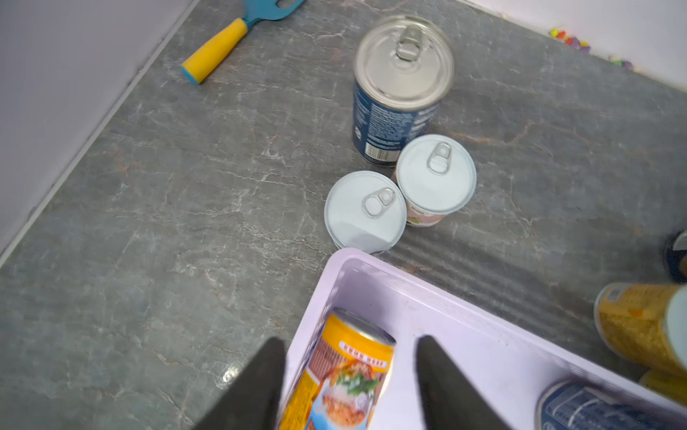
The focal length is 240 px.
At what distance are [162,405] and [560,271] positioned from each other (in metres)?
0.444

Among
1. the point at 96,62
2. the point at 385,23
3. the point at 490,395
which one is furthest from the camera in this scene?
the point at 96,62

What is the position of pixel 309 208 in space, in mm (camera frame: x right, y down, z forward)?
(-43, -3, 286)

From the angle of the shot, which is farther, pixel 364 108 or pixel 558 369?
pixel 558 369

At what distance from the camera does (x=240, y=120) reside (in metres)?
0.311

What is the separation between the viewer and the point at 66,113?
1.077ft

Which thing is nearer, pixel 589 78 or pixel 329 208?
pixel 329 208

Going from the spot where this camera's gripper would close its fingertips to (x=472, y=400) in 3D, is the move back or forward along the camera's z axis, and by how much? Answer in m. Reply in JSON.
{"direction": "back", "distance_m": 0.032}

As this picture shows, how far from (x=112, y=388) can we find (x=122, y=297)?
8.3cm

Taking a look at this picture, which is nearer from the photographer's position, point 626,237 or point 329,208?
point 329,208

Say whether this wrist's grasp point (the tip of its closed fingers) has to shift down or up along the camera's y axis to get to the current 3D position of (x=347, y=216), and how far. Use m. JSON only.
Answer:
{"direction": "up", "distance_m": 0.046}

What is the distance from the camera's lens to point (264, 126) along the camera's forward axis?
0.309m

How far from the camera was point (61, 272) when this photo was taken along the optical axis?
27.2 cm

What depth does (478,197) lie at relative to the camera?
28.8 cm

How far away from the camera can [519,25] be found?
1.163ft

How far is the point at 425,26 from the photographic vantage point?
0.207m

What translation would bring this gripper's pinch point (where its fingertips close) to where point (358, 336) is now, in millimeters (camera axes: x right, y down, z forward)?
(9, 39, 90)

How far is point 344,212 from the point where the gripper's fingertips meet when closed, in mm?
137

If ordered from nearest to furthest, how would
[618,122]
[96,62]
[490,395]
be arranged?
[490,395] < [618,122] < [96,62]

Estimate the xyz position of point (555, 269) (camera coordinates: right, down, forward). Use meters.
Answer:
(0.234, 0.061, 0.270)

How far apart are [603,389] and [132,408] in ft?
1.465

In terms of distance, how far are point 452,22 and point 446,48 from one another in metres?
0.200

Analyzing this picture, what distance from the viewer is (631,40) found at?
1.071ft

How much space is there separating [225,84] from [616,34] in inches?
21.14

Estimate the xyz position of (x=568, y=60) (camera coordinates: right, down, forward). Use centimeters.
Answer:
(30.3, -19.4, 32.9)

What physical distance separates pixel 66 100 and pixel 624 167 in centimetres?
72.4

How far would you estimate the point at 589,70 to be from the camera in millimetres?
326
